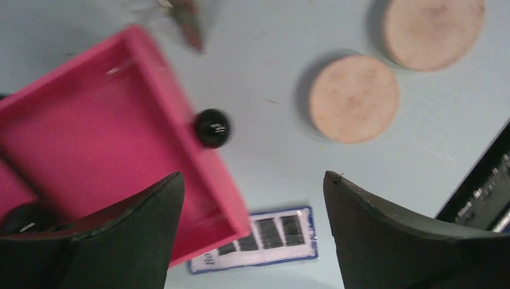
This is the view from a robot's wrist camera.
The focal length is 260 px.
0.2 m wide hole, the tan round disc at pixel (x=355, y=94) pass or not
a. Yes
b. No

a

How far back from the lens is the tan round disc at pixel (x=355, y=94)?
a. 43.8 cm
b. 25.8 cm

b

